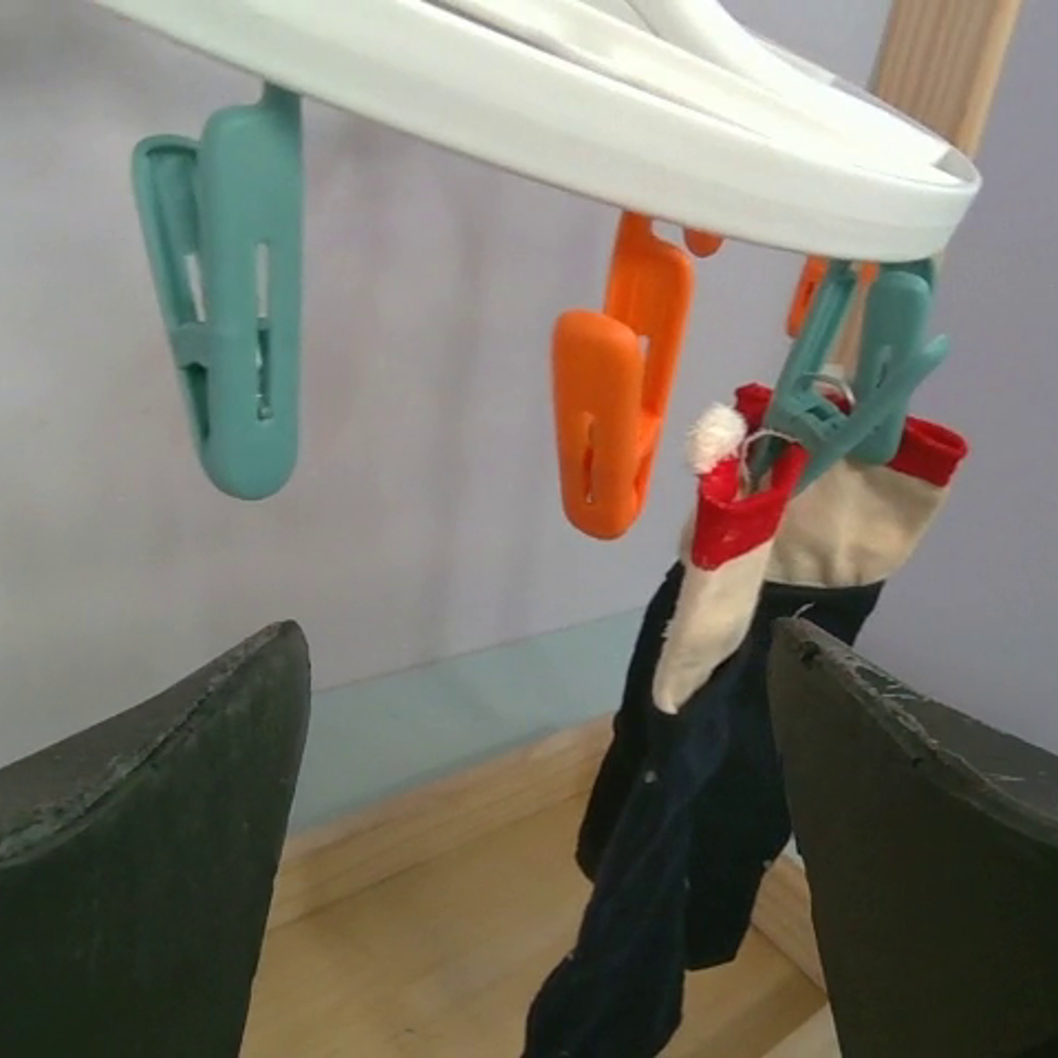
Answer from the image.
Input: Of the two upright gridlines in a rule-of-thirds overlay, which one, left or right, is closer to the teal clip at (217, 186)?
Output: Left
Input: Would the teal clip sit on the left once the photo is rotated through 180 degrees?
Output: No
